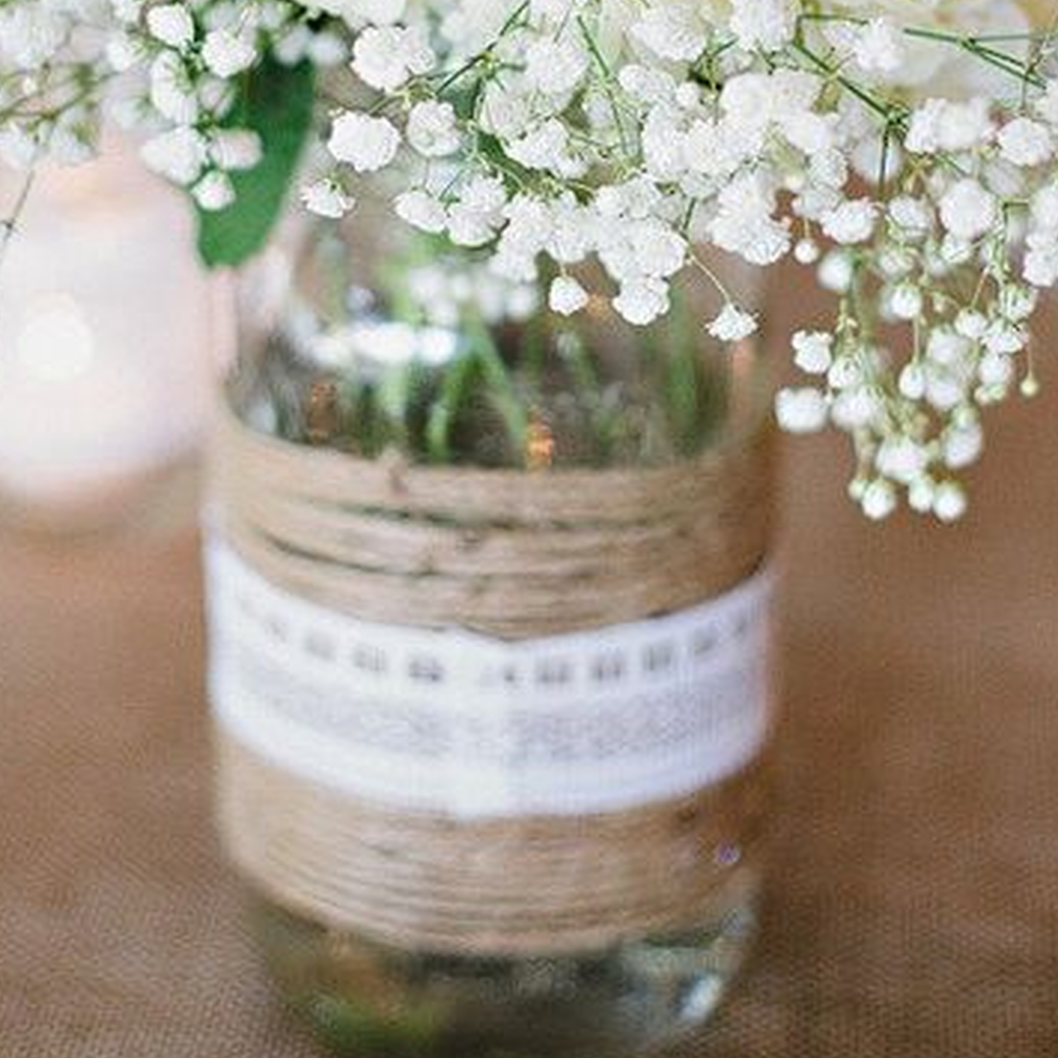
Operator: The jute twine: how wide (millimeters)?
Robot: ~94 mm
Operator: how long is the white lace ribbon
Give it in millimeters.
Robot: ~91 mm
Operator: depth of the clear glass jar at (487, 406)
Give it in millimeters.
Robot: ~610 mm
